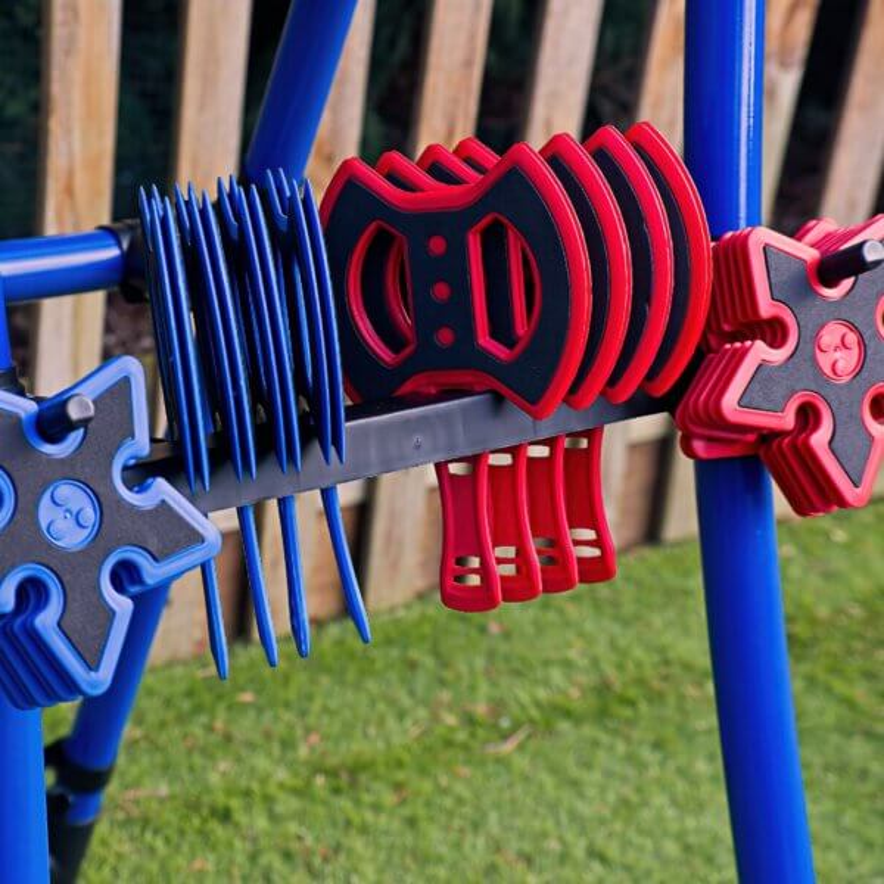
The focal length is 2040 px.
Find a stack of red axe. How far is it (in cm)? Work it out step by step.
Pixel: (522, 323)
Opposite edges: (517, 597), (522, 146)
Size in the image = √((522 − 517)² + (597 − 146)²) = 451 px
Real size ≈ 27.9 cm
Depth = focal length × real size ÷ size in the image = 2040 × 27.9 ÷ 451 = 126.2 cm
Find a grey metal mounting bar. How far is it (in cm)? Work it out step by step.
Pixel: (391, 442)
Opposite edges: (130, 482), (674, 398)
Size in the image = √((674 − 130)² + (482 − 398)²) = 550 px
Real size ≈ 33.0 cm
Depth = focal length × real size ÷ size in the image = 2040 × 33.0 ÷ 550 = 122.4 cm
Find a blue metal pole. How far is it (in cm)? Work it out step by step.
Pixel: (115, 699)
Opposite edges: (71, 811), (159, 587)
Size in the image = √((159 − 71)² + (811 − 587)²) = 241 px
Real size ≈ 21.5 cm
Depth = focal length × real size ÷ size in the image = 2040 × 21.5 ÷ 241 = 182.0 cm
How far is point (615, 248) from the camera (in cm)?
123.0
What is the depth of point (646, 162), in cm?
128.1
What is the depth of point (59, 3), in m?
2.47
